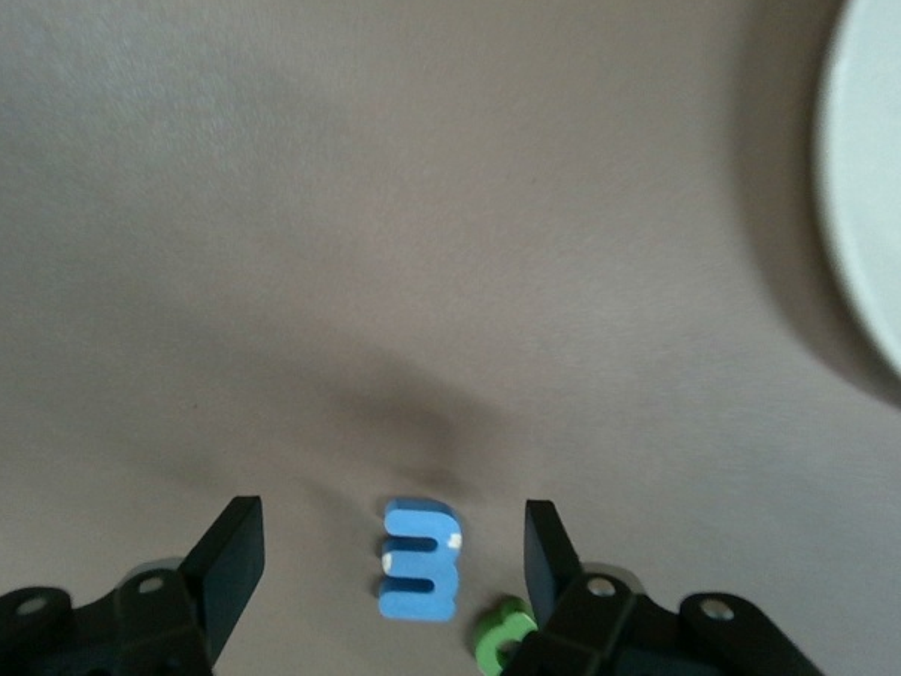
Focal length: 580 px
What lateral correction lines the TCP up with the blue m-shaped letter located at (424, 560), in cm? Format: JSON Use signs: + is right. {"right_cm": 1}
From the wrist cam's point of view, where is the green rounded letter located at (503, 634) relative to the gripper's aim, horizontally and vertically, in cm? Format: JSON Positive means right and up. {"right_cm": 3, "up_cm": -4}
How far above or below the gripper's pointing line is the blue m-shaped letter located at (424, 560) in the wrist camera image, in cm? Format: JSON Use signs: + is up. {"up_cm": -1}
